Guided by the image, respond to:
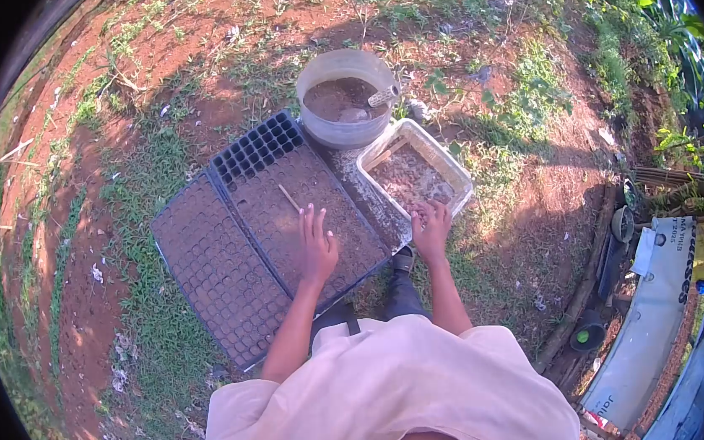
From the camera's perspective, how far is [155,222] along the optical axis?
62.8 cm

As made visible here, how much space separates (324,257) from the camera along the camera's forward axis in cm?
53.8

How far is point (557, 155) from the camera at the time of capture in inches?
64.91

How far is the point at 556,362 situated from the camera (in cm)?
136.7

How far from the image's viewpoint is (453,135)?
143.7 centimetres

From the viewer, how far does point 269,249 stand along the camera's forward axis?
25.29 inches

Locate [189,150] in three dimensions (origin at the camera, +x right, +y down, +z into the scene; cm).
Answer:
(-101.7, -44.1, 133.7)

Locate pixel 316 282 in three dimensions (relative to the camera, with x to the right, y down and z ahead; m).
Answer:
(-0.075, 0.129, 0.520)

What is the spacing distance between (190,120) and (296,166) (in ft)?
4.04

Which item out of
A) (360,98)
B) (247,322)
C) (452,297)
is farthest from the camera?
(360,98)

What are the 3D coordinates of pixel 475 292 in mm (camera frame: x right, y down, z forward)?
(785, 463, 1466)

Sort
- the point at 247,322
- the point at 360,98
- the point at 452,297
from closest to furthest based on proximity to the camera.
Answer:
the point at 452,297, the point at 247,322, the point at 360,98

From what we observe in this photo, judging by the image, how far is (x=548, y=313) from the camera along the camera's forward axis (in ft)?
4.79

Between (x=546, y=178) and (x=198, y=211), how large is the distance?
2.21m

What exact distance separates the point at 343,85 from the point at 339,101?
0.230 feet

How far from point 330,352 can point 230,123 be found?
145.9 centimetres

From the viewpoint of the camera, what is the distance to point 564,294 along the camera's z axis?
4.860ft

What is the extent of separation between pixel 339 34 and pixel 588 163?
8.396 feet

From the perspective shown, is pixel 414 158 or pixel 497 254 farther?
pixel 497 254

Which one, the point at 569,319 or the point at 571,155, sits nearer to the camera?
the point at 569,319

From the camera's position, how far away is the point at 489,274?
1471mm

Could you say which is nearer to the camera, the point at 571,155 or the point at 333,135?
the point at 333,135

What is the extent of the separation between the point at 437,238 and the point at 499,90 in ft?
5.54
